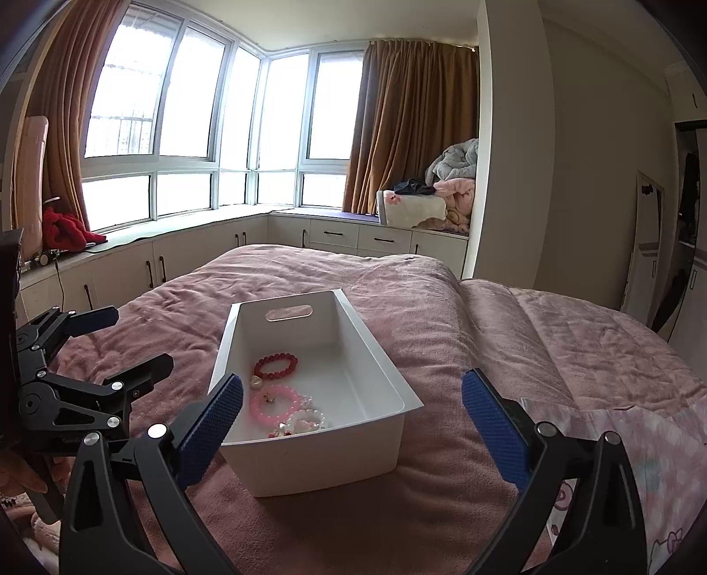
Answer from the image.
Of the spot at pixel <229, 136> and the spot at pixel <408, 249>, the one with the larger depth is the spot at pixel <229, 136>.
The depth of the spot at pixel <143, 162> is 1.24 metres.
Relative to the camera, the spot at pixel <350, 505> sits at a depth of 0.20 metres.
The nearer to the camera, of the spot at pixel <485, 155> and the spot at pixel <249, 242>, is the spot at pixel <485, 155>.
The real-world distance between the spot at pixel <410, 186> and the spot at pixel <408, 249> is approximately 0.42 metres.
The direct distance between the spot at pixel <143, 162> and the spot at pixel <350, 505> works out to 2.05 metres.
